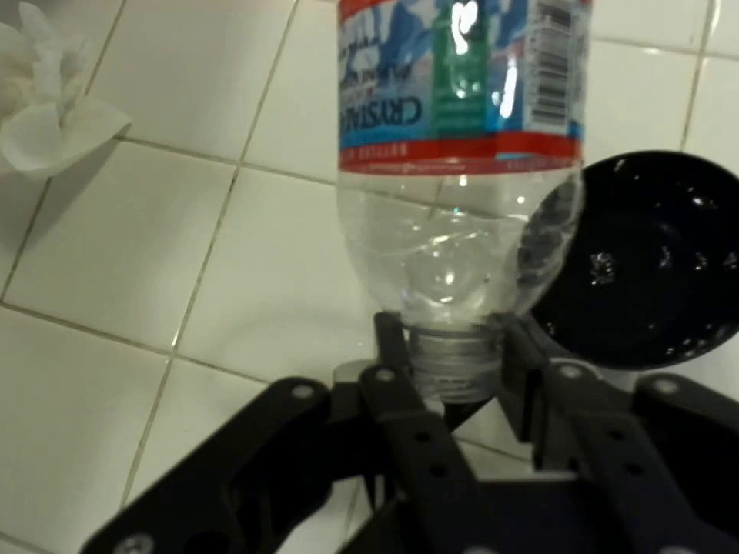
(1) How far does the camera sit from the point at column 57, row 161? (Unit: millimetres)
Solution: 305 mm
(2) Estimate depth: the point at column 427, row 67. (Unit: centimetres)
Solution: 13.0 cm
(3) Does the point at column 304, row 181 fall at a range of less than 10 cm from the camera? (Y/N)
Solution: N
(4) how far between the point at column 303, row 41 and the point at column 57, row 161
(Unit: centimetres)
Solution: 15.5 cm
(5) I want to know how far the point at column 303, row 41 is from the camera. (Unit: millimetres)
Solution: 330 mm
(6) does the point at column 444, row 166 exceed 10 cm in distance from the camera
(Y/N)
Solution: Y
